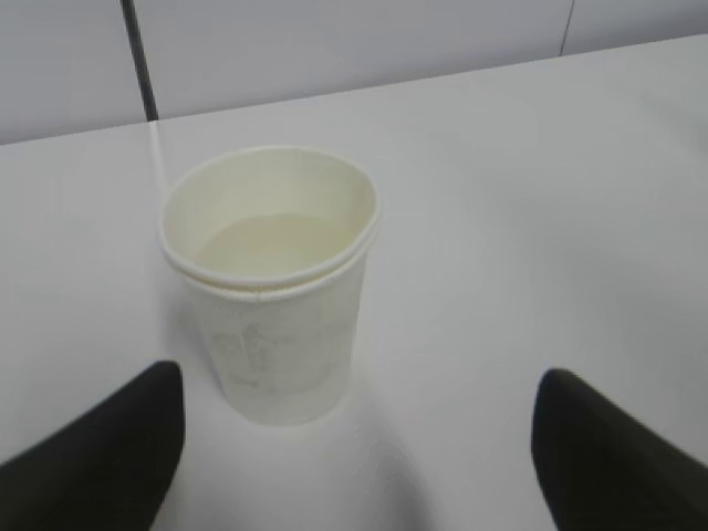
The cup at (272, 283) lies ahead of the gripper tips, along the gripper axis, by 3 cm.
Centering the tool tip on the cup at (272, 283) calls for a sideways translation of 2 cm to the left.
